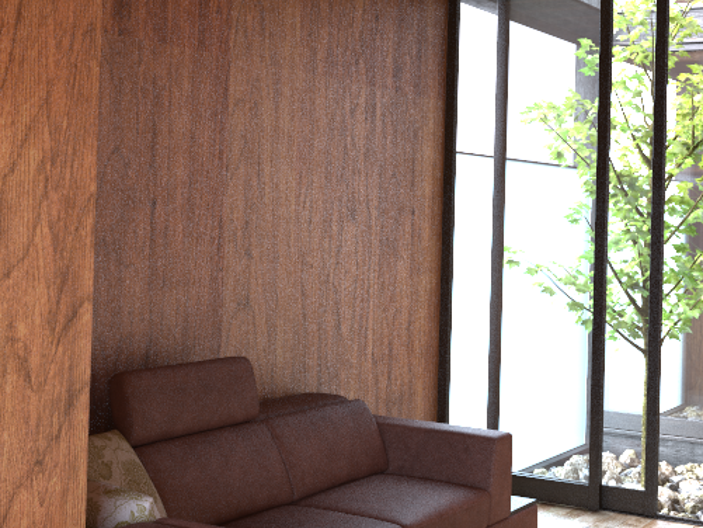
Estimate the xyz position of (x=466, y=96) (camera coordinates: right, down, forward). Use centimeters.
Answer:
(52, -76, 564)

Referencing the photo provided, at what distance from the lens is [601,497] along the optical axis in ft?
17.7

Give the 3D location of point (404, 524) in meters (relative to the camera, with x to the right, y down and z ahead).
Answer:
(0.16, 0.79, 3.83)

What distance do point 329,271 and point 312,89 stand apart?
0.72 m

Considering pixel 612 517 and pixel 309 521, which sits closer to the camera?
pixel 309 521

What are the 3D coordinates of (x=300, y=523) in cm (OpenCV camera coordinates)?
(-15, 76, 371)

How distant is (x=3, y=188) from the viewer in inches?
88.9

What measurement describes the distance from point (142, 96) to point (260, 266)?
2.85 ft

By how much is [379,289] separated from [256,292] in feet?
2.97

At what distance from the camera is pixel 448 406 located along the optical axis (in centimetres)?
572

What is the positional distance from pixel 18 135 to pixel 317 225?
2.55 meters

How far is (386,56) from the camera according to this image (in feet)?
17.0

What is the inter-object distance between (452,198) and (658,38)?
3.77 ft

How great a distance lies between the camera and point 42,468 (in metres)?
2.39

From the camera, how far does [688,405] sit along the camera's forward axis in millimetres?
7259

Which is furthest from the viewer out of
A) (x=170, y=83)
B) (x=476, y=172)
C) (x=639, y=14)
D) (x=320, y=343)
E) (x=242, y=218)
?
(x=476, y=172)

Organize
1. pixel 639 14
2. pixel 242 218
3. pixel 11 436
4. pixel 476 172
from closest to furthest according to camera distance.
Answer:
pixel 11 436
pixel 242 218
pixel 639 14
pixel 476 172

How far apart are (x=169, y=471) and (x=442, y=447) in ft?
4.06

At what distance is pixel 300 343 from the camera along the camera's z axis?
4.72 metres

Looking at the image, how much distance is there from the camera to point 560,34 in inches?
213

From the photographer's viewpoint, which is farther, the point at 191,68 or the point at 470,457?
the point at 470,457

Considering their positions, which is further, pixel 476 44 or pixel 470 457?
pixel 476 44

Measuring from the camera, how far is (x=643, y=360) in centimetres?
531
